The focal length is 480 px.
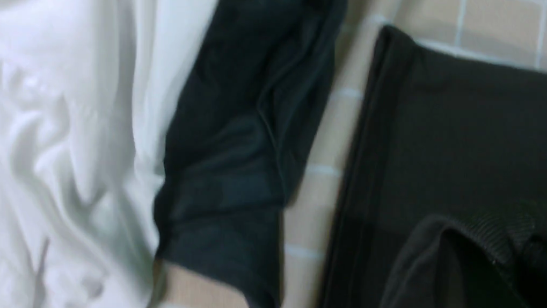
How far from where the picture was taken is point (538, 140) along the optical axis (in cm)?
24.5

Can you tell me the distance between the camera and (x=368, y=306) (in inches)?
9.14

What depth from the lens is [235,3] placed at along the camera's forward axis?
0.604 ft

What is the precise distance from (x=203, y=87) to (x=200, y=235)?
6.9cm

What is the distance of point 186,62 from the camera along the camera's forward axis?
0.592 feet

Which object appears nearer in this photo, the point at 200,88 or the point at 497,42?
the point at 200,88

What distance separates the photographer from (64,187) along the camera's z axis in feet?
0.64

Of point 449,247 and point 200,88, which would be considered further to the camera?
point 200,88

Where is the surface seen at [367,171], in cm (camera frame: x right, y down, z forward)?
(4.7, 0.9, 23.7)

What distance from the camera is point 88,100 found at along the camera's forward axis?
177 millimetres

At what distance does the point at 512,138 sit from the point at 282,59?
0.414 ft

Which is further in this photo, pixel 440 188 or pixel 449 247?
pixel 440 188

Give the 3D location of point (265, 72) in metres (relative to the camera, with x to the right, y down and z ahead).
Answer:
(-0.003, -0.037, 0.219)

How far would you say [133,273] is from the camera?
0.695 ft

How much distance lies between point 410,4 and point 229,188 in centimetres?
13.3

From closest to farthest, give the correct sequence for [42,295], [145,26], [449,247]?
[449,247], [145,26], [42,295]

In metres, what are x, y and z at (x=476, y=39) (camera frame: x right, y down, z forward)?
(0.106, -0.060, 0.248)

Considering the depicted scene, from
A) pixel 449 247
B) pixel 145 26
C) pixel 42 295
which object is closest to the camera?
pixel 449 247

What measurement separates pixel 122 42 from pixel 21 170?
0.06 m

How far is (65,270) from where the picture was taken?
0.21 meters

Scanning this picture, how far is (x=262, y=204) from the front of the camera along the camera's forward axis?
0.23 m

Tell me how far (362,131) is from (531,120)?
3.54 inches

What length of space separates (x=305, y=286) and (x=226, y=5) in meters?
0.13
